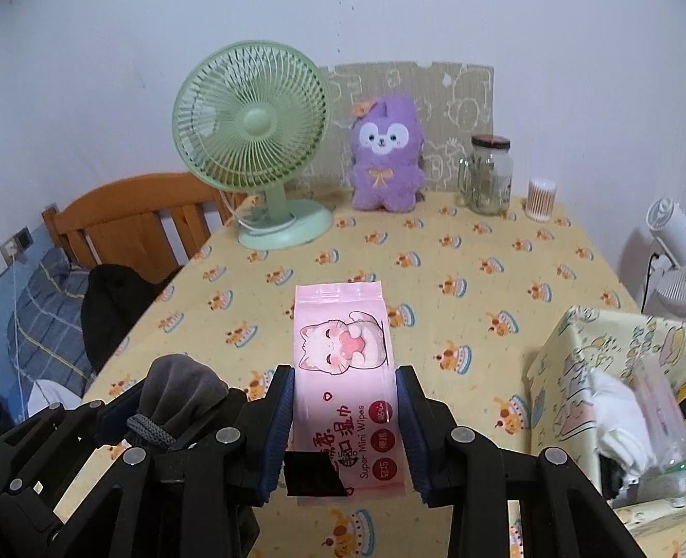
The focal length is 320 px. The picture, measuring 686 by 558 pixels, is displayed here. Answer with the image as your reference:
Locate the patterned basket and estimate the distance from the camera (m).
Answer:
(553, 377), 0.182 m

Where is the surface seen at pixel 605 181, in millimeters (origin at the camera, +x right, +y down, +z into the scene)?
(611, -238, 527)

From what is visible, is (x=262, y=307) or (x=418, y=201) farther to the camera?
(x=418, y=201)

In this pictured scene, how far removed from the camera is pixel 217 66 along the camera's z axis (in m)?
0.31

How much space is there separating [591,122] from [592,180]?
13.8cm

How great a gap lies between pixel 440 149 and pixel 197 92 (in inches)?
18.55

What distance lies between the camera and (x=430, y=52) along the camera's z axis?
48.1 cm

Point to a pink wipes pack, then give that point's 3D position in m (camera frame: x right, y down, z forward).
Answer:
(344, 404), at (0.000, 0.045, 0.109)

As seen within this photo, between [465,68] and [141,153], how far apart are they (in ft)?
2.65

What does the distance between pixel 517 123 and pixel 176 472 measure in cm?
71.3

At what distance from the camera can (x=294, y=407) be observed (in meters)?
0.11

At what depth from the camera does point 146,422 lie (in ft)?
0.33

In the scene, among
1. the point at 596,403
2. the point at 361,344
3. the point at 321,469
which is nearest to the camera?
the point at 321,469

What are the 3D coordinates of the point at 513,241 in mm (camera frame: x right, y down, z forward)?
(270, -62, 451)

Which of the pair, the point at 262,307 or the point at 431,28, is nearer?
the point at 262,307

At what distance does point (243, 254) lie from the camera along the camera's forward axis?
50.7 centimetres

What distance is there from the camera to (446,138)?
57.8cm

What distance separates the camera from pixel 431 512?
0.17m

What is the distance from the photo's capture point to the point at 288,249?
50.1cm
